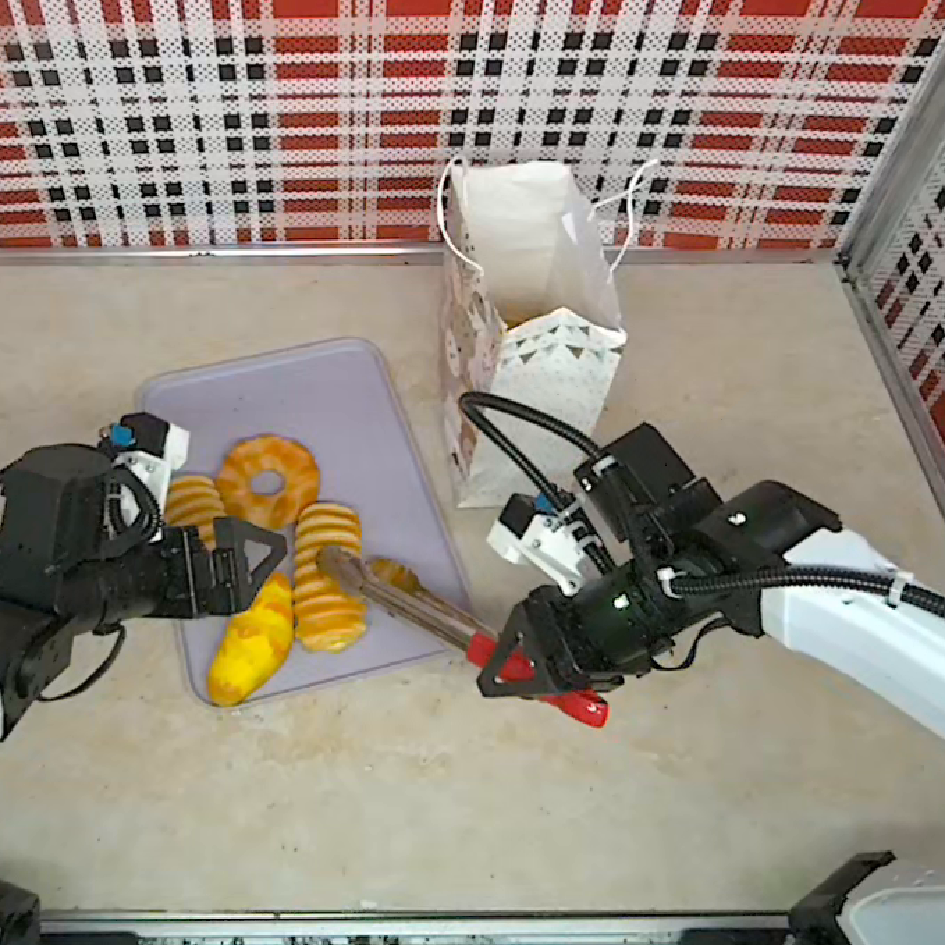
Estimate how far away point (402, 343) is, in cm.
114.7
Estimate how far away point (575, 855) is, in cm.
81.5
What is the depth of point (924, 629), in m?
0.507
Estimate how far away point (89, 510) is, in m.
0.644
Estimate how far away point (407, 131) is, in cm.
116.5
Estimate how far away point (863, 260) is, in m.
1.240
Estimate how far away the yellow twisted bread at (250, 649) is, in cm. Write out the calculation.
Opposite edges: (207, 692), (293, 606)
Actual size: about 10.3 cm
Size in the image = sqrt((293 - 207)^2 + (692 - 606)^2) = 122 px
Focal length: about 1020 px
Distance from the camera = focal length * actual size / size in the image = 1020 * 10.3 / 122 = 86.1 cm
